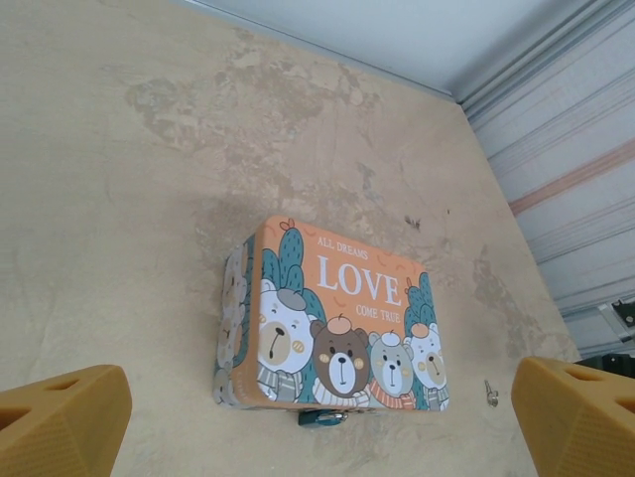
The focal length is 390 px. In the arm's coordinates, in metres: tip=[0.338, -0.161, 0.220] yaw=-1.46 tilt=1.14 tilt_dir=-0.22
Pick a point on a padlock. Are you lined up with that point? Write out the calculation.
Padlock: at (322, 418)
Going straight down, the gripper lands at: (124, 439)
Offset right in the image ≈ 0.129 m
Offset up in the image ≈ 0.020 m
Image right, in the arm's axes = (cos(yaw), sin(yaw)) = (cos(-1.46), sin(-1.46)) = (0.111, -0.994)
Image up, in the arm's axes = (-sin(yaw), cos(yaw)) = (0.994, 0.111)
Move = offset right × image right + offset up × image up = 0.129 × (0.111, -0.994) + 0.020 × (0.994, 0.111) = (0.034, -0.126) m
Target = tip + move = (0.338, -0.161) + (0.034, -0.126) = (0.372, -0.287) m
Length of the move = √(0.034² + (-0.126)²) = 0.131 m
Lined up (within 0.02 m)? 0.131 ≥ 0.02, so no
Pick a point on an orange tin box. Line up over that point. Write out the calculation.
Orange tin box: at (342, 298)
Going straight down, the gripper lands at: (124, 439)
Offset right in the image ≈ 0.113 m
Offset up in the image ≈ 0.096 m
Image right, in the arm's axes = (cos(yaw), sin(yaw)) = (cos(-1.46), sin(-1.46)) = (0.111, -0.994)
Image up, in the arm's axes = (-sin(yaw), cos(yaw)) = (0.994, 0.111)
Move = offset right × image right + offset up × image up = 0.113 × (0.111, -0.994) + 0.096 × (0.994, 0.111) = (0.108, -0.102) m
Target = tip + move = (0.338, -0.161) + (0.108, -0.102) = (0.446, -0.263) m
Length of the move = √(0.108² + (-0.102)²) = 0.149 m
Lined up before the move (within 0.02 m)? 0.149 ≥ 0.02, so no
